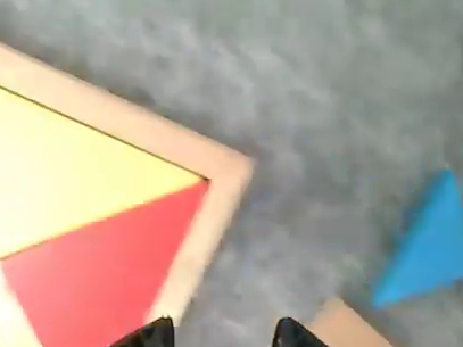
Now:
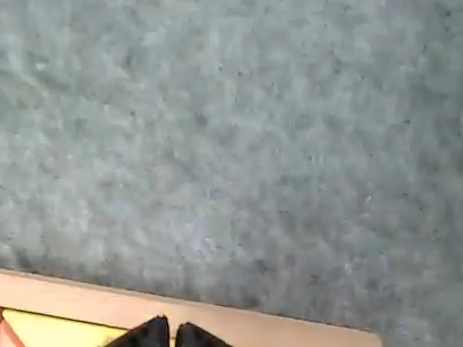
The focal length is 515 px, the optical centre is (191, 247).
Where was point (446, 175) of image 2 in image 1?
[367, 16]
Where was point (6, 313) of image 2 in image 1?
out of view
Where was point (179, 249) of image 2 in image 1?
[79, 18]
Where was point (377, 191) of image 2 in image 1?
[297, 13]
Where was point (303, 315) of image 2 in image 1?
[190, 124]
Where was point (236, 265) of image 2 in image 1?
[136, 53]
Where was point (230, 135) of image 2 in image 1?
out of view
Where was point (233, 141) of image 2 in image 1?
out of view
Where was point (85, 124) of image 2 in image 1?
out of view
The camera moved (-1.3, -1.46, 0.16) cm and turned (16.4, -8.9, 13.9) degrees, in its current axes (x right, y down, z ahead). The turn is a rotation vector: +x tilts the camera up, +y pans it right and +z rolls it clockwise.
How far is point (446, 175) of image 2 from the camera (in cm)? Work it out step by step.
Same point in image 1: (367, 16)
Lens distortion: small
Corrected for the turn = (367, 16) rotated by (-16.4, 8.9, -13.9) degrees = (397, 125)
Parallax in y = 125 - 175 = -50 px
Pixels from centre = 125 - 247 = -122 px
Depth = (focal length · move down - pixels from centre · move ahead) / parallax = (515 · (-1.46) - (-122) · 0.16) / (-50) = (-751.9 - (-19.52)) / (-50) = -732.38 / (-50) = 14.6 cm
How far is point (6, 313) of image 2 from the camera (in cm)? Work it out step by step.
Same point in image 1: out of view, so can't triangulate
Depth ≈ 15.8 cm
